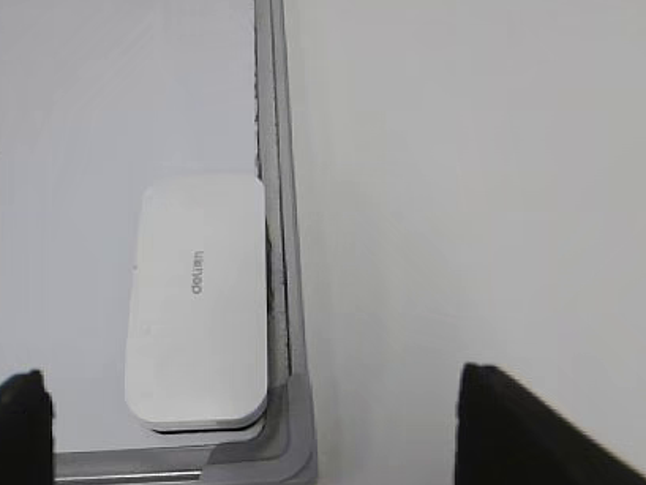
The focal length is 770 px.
[request] I'm about to grab the eraser. How wide is it?
(a) 13.6 cm
(b) 2.8 cm
(c) 6.2 cm
[reply] c
[request] From the camera, how far is the eraser?
(a) 35.0 cm
(b) 55.1 cm
[reply] a
